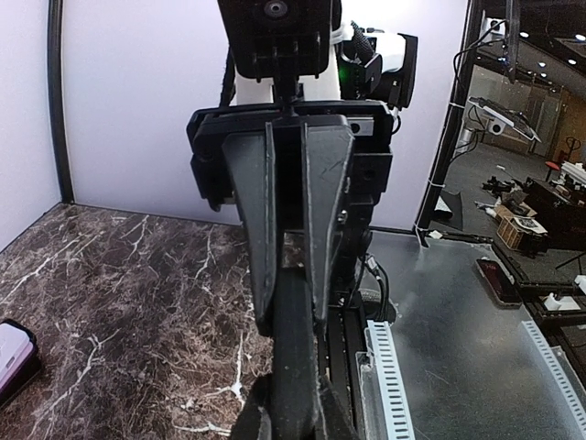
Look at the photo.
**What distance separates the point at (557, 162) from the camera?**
476.6 centimeters

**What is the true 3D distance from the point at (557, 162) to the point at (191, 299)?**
733.7 centimeters

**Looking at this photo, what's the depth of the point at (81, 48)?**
60.3 centimeters

